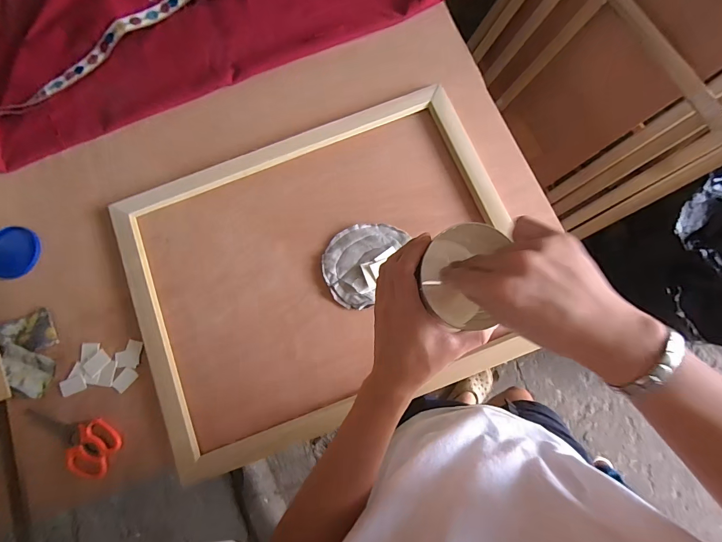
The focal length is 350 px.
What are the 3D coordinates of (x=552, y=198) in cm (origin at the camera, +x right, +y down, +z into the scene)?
(67.7, -25.6, 129.1)

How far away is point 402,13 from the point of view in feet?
2.460

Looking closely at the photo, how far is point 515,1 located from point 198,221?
1254mm

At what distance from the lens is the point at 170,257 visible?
628 millimetres

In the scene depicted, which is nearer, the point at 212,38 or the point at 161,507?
the point at 212,38

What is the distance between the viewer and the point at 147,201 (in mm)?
658

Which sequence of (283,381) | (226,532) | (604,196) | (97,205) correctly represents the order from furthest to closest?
1. (226,532)
2. (604,196)
3. (97,205)
4. (283,381)

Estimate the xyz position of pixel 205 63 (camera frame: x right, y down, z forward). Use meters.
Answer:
(-0.324, -0.429, 0.730)

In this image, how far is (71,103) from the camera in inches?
27.34

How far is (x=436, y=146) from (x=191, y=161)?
48.2cm

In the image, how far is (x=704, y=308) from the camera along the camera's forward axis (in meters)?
1.071

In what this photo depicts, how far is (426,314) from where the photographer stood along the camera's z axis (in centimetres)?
32.7

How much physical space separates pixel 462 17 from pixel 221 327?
1.440m

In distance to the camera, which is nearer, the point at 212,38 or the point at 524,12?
the point at 212,38

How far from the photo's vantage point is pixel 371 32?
0.751 metres

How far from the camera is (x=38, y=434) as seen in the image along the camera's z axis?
1.948 feet

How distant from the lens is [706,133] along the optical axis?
933mm

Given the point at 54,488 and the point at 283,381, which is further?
the point at 54,488

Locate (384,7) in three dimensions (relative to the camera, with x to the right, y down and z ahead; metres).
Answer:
(0.047, -0.549, 0.759)

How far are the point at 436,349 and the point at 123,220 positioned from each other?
2.037ft

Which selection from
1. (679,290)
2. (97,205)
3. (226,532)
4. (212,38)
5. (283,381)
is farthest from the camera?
(226,532)

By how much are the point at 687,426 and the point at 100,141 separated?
3.000ft

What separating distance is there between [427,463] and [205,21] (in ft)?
3.035
